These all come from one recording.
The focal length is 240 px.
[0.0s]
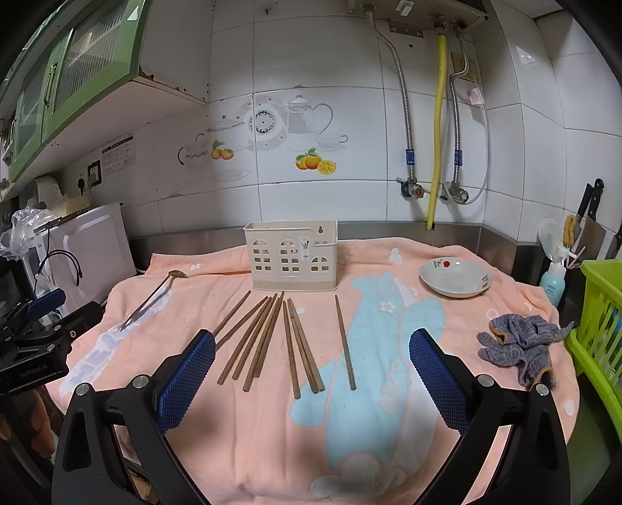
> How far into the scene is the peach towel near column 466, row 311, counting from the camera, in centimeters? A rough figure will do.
Around 39cm
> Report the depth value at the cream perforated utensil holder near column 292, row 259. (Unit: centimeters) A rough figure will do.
Around 49cm
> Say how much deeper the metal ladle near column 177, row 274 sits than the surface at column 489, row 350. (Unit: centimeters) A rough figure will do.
Around 28cm
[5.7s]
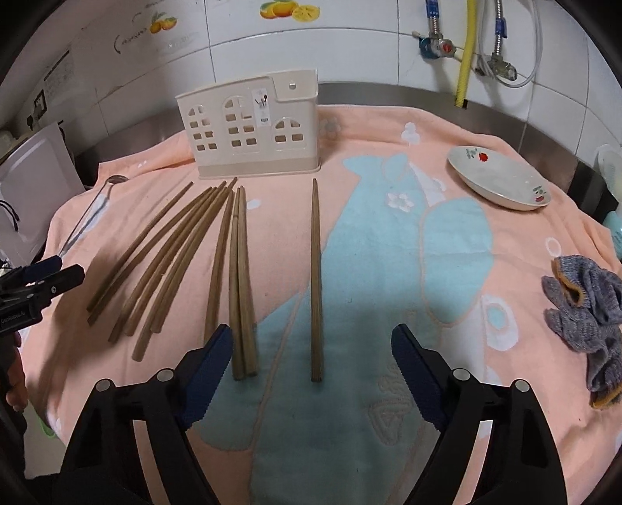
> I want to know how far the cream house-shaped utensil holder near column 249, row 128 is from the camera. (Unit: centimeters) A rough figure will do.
Around 27cm
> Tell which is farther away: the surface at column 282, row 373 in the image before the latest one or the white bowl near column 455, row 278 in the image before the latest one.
The white bowl near column 455, row 278 in the image before the latest one
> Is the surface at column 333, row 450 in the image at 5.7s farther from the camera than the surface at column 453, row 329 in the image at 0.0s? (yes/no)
No
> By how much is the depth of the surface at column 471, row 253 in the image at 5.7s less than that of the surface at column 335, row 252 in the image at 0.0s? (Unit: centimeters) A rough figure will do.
30cm
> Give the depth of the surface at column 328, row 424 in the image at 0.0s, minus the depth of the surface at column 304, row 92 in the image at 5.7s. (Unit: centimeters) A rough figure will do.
-4cm
